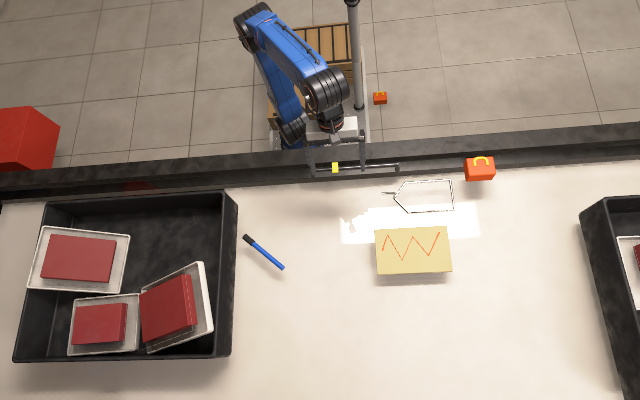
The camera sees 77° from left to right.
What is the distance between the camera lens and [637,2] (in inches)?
97.09

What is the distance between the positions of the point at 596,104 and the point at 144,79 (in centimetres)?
281.2

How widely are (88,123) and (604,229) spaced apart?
9.405 feet

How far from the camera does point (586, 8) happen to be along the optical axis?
2497 millimetres

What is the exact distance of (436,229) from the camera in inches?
48.20

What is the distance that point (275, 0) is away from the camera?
9.303ft

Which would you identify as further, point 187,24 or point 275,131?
point 187,24

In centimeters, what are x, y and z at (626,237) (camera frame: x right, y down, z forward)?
(85.8, 10.5, 113.0)

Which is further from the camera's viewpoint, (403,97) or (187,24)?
(187,24)

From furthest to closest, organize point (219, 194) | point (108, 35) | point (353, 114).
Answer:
1. point (108, 35)
2. point (353, 114)
3. point (219, 194)

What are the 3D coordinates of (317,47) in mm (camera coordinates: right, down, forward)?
(-13, -791, 2091)

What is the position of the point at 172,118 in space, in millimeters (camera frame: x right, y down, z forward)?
(-955, -528, 2613)

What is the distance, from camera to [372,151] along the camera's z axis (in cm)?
131.7

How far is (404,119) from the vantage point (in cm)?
240.1

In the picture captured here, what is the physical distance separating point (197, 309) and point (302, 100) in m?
1.27

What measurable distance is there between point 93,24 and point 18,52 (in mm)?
592

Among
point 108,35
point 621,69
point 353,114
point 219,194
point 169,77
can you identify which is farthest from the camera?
point 108,35

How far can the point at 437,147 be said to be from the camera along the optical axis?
1.29 m

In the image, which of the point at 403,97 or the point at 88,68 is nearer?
the point at 403,97

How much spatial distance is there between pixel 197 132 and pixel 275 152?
1.37 metres

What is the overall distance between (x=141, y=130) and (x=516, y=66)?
7.778 ft

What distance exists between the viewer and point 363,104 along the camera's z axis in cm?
215.5

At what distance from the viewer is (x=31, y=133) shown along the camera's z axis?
2.09m
